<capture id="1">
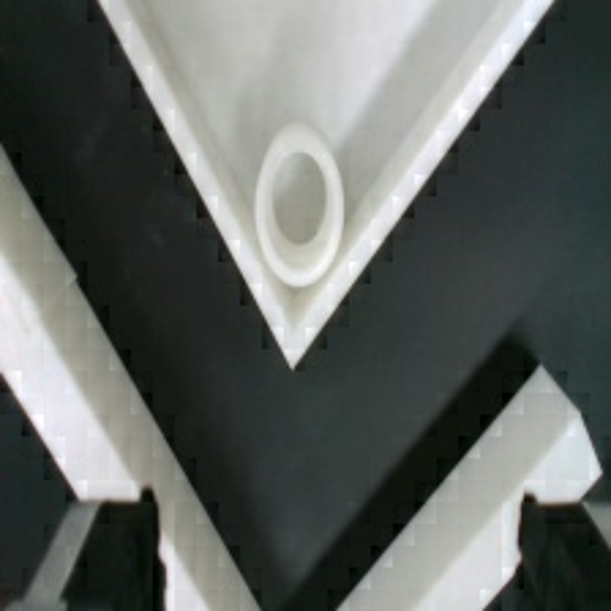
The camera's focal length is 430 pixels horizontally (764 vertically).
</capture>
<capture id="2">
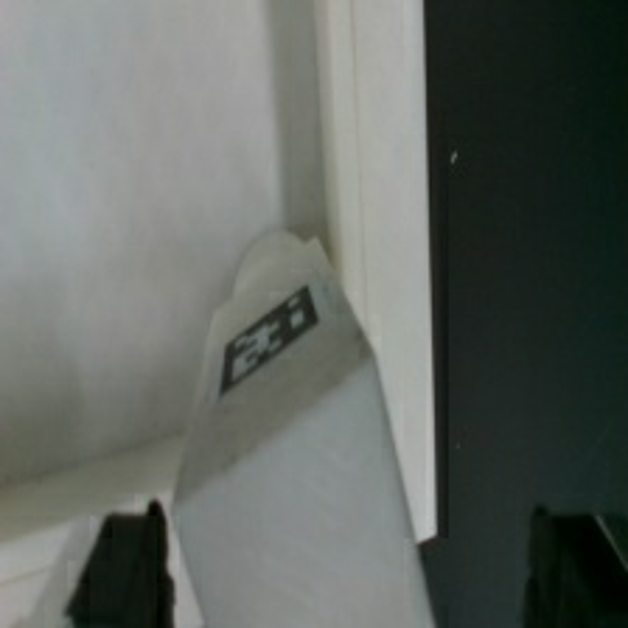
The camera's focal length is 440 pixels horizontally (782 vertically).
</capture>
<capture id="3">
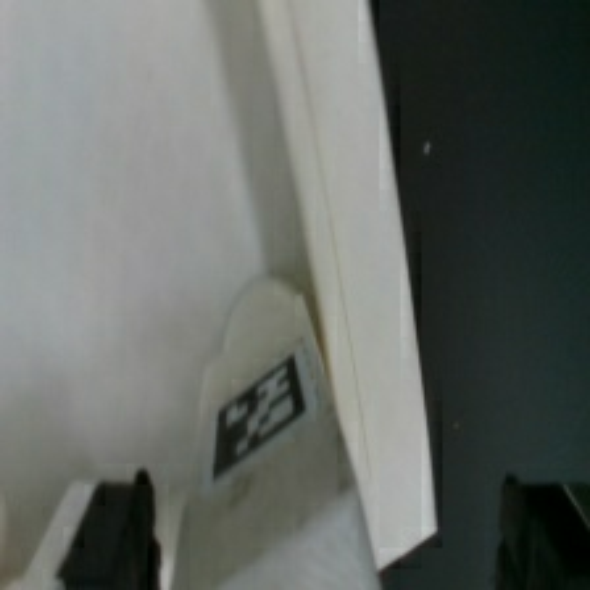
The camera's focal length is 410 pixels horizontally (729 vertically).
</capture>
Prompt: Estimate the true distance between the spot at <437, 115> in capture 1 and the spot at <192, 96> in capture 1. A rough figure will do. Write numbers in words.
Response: Four inches.

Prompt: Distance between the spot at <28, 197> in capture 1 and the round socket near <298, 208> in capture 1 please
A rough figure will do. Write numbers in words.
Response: Four inches.

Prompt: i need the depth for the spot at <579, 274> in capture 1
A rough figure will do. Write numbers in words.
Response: Eight inches.

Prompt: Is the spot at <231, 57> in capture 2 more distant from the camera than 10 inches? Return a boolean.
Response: False

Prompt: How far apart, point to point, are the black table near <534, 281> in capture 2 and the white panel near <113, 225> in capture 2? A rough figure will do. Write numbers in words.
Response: Six inches.

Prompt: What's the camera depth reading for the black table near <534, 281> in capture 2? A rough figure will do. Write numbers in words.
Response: Seven inches.

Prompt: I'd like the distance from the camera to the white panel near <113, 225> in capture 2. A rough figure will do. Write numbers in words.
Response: Six inches.

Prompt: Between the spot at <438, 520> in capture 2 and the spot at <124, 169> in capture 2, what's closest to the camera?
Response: The spot at <124, 169> in capture 2.

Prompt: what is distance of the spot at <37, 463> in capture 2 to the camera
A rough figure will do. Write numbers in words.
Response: Six inches.

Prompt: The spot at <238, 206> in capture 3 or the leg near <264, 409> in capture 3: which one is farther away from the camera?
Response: The spot at <238, 206> in capture 3.

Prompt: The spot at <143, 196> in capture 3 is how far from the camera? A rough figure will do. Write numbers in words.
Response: Five inches.

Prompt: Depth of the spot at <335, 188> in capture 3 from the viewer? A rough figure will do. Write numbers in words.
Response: Five inches.

